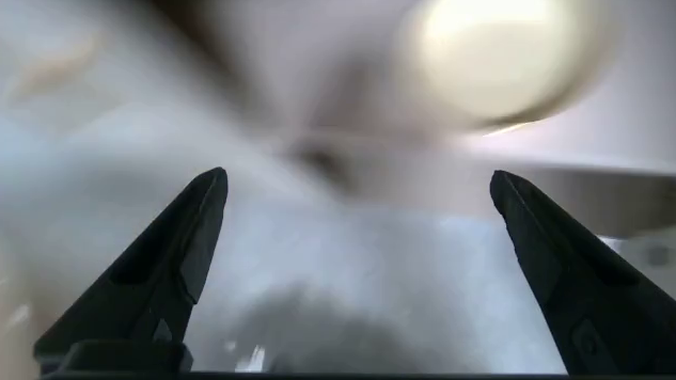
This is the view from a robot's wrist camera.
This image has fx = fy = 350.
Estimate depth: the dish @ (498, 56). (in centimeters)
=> about 30 cm
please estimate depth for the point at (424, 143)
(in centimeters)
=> about 30 cm
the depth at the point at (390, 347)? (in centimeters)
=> about 65 cm
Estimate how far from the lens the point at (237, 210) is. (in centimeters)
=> about 84 cm
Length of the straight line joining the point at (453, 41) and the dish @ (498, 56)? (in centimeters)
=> about 4 cm
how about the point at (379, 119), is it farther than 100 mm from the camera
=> yes
